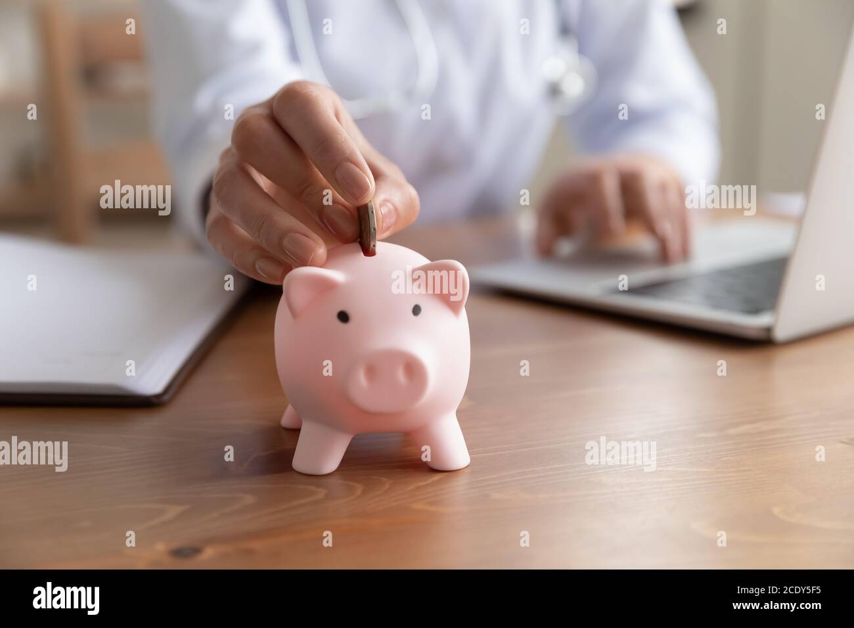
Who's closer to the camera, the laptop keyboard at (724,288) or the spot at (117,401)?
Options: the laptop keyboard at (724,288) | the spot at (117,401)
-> the spot at (117,401)
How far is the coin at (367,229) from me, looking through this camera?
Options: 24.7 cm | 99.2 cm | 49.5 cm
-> 49.5 cm
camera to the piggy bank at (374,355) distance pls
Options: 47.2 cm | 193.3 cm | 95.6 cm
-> 47.2 cm
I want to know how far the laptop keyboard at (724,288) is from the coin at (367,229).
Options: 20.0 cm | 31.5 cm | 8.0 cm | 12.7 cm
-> 31.5 cm
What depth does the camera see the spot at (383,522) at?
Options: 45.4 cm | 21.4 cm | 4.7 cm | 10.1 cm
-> 45.4 cm
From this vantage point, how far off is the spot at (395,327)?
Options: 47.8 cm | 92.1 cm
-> 47.8 cm
